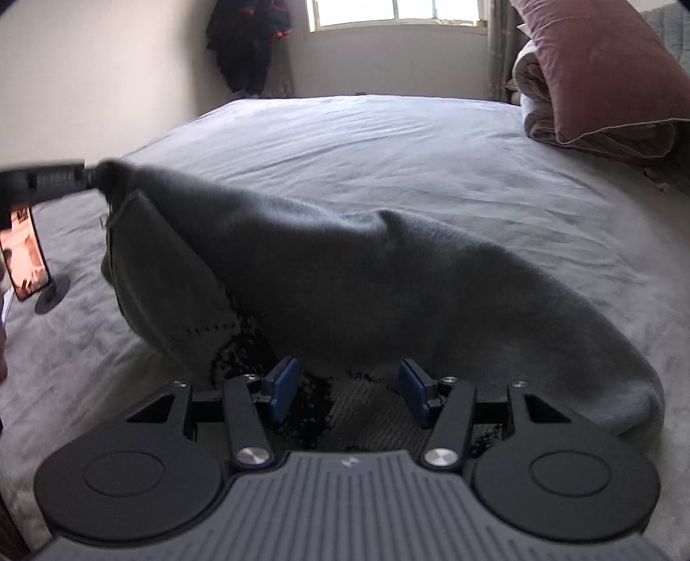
Operator: Say the depth of pixel <553, 264>.
Robot: Approximately 284 mm.
Operator: Is pixel <501, 202> less than 720 mm from the camera? (Y/N)
Robot: Y.
Operator: I need to know if pixel <142, 78> is closer than 3000 mm to the camera. (Y/N)
Robot: Y.
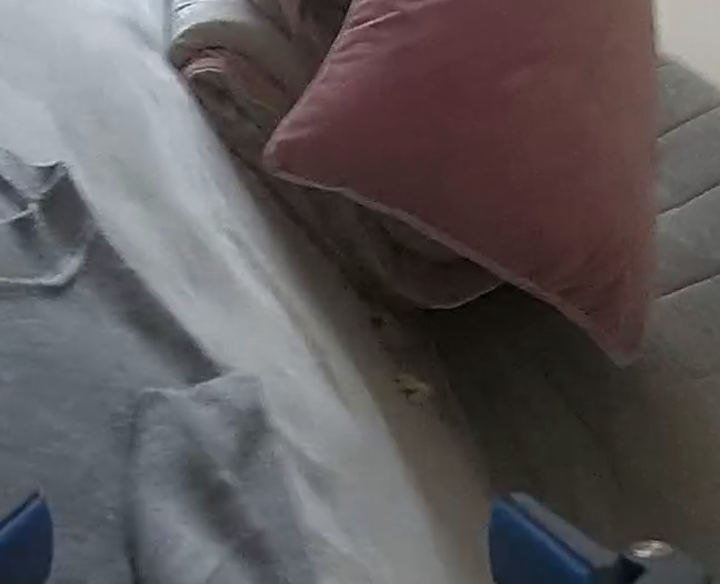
Operator: Say the depth of pixel <576, 120>.
Robot: Approximately 720 mm.
Operator: Is pixel <700, 24> less than 2000 mm from the camera? (Y/N)
Robot: Y.
Operator: I need to know if pixel <111, 379> is closer than 100 mm to the camera. (Y/N)
Robot: N.
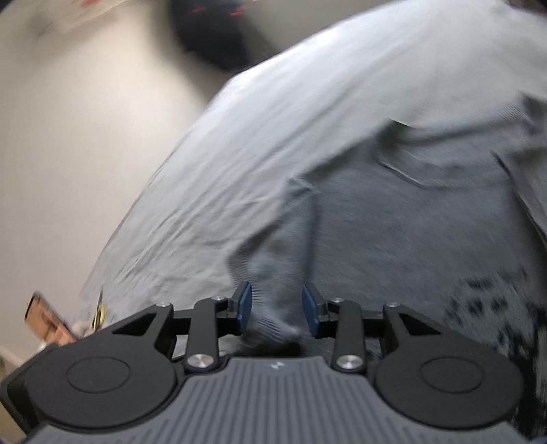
Operator: Say the depth of pixel <226, 16>.
Robot: Approximately 1536 mm.
Operator: Is pixel <298, 283> less than 100 mm from the camera? (Y/N)
Robot: N.
Operator: I need to know if pixel <477, 203> is closer than 73 mm to the camera. (Y/N)
Robot: N.
